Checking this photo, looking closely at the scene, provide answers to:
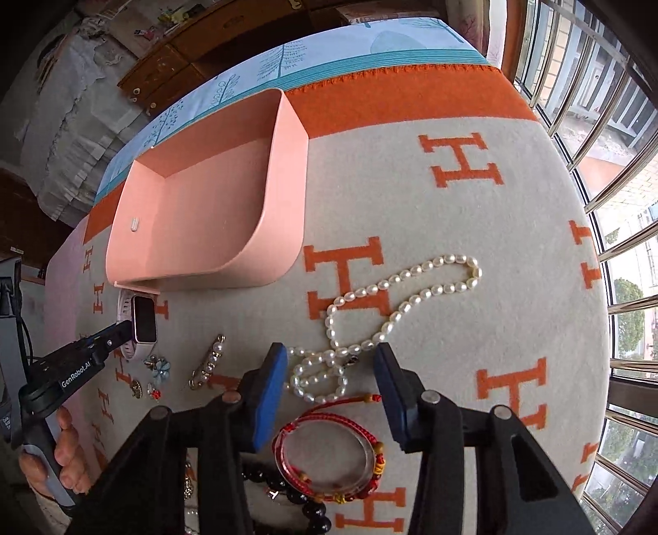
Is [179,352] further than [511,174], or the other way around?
[179,352]

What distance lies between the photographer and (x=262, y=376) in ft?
0.297

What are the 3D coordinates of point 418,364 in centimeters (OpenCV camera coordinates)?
(4.7, 4.3, 12.3)

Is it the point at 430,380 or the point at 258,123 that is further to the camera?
the point at 258,123

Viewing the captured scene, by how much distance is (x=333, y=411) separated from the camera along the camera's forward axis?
132 mm

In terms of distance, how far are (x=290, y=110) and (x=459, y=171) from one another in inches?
4.63

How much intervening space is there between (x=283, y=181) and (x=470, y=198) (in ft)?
0.362

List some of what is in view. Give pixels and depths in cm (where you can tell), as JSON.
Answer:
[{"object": "flower brooch", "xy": [158, 366], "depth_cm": 17.6}, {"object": "pearl necklace", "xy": [411, 296]}, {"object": "red cord bracelet", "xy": [329, 453]}]

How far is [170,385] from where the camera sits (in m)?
0.173

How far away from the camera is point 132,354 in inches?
6.77

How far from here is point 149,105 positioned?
71.3cm

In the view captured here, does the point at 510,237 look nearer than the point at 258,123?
Yes

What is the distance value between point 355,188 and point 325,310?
7.8 cm

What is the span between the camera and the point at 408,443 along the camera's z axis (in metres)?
0.062

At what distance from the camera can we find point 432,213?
0.440 ft

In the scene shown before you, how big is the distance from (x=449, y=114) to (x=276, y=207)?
0.144 m

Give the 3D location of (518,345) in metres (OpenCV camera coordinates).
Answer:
(0.104, 0.034, 0.107)

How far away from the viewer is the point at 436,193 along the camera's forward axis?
13.5 centimetres
